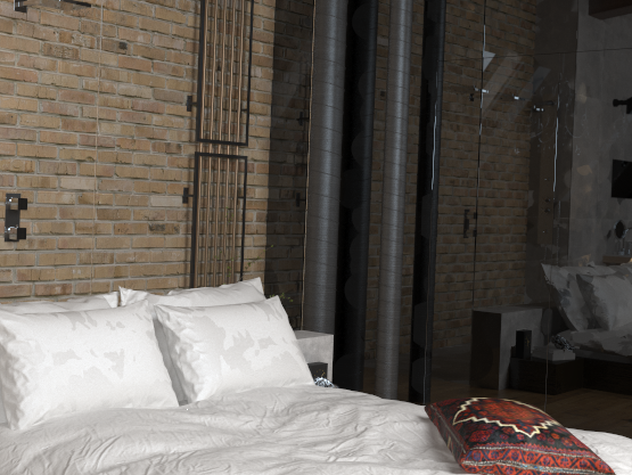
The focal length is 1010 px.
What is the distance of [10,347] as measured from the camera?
3257 mm

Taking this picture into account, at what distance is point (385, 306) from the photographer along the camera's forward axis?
575 cm

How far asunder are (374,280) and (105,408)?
114 inches

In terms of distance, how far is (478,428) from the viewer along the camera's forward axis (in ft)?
10.1

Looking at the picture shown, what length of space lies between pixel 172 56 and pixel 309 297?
2074 mm

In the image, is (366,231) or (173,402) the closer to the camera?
(173,402)

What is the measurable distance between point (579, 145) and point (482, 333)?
1158 millimetres

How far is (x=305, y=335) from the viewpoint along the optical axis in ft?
16.7

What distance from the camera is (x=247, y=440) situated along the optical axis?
3.35 metres

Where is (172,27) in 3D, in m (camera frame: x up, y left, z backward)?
(0.93, 0.64, -4.44)

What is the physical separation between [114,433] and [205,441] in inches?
11.5

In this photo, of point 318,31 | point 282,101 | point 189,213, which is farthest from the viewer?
point 318,31

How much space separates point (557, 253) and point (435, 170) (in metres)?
0.87

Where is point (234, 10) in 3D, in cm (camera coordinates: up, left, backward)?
(108, 39, -475)

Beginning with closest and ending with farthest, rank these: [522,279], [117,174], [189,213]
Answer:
[117,174]
[189,213]
[522,279]

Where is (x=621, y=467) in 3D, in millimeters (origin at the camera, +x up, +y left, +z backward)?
(-704, -934, -3164)

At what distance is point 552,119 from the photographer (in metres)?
5.38

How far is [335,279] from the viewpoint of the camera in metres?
6.11

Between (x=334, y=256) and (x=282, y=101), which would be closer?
(x=282, y=101)

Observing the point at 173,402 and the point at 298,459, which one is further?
the point at 173,402

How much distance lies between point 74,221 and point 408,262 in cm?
241

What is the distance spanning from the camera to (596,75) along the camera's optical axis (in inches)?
206

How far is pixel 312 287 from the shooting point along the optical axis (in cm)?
605
